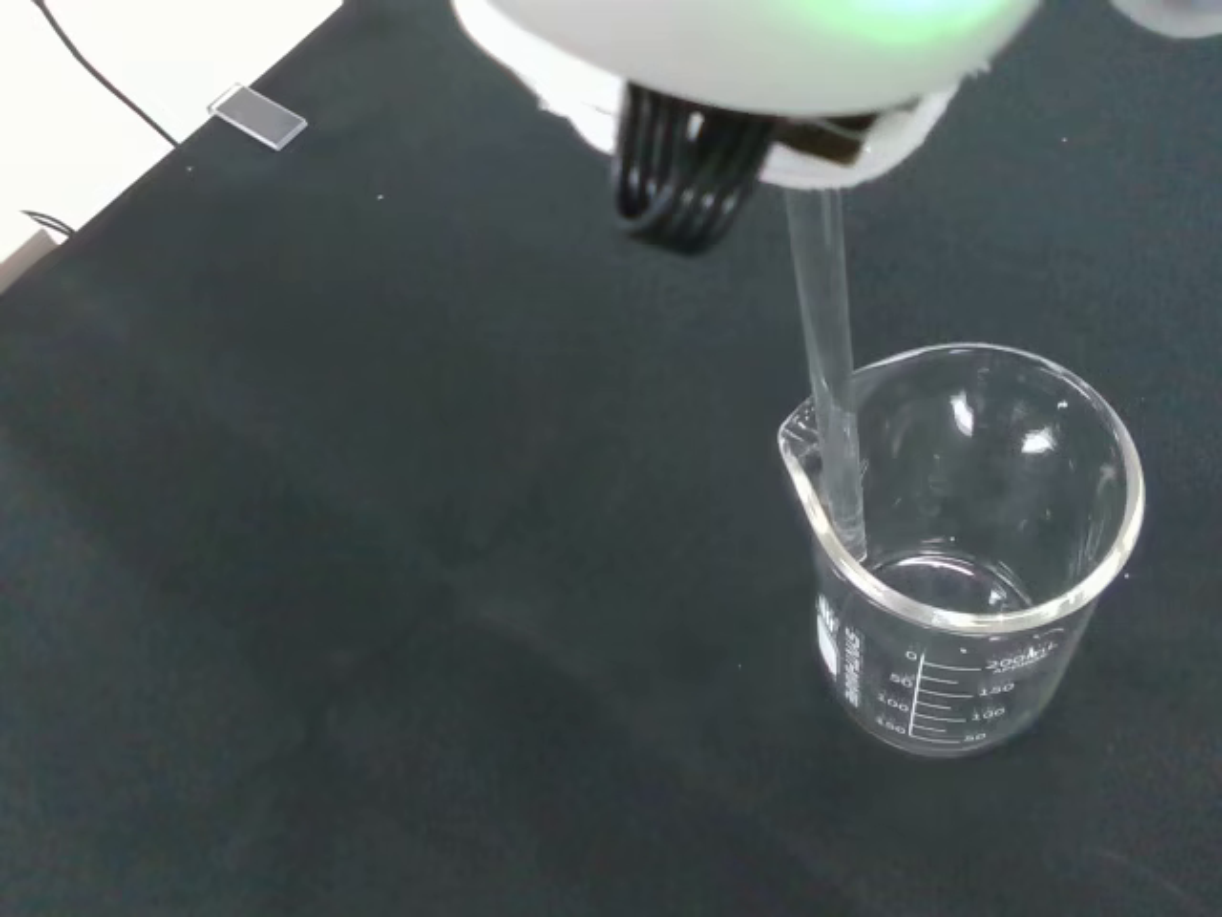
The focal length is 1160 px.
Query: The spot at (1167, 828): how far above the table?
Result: Its height is 0 mm.
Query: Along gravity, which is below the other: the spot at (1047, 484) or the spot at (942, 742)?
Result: The spot at (942, 742) is lower.
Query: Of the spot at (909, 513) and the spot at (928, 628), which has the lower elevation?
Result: It's the spot at (909, 513).
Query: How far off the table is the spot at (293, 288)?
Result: It's 0 mm up.
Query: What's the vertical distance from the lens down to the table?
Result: The camera is at 316 mm.
